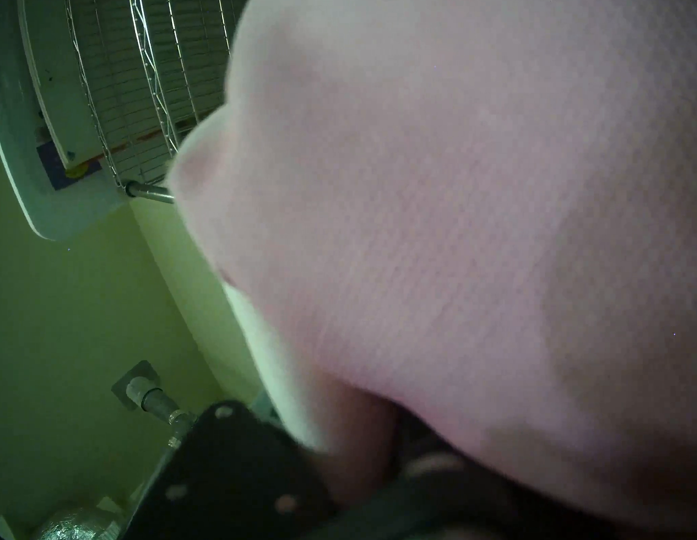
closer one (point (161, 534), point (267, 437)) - point (161, 534)
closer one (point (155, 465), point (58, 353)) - point (58, 353)
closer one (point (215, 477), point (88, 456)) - point (215, 477)
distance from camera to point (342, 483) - 0.070m
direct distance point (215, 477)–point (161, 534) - 0.015m
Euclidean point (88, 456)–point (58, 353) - 0.746m
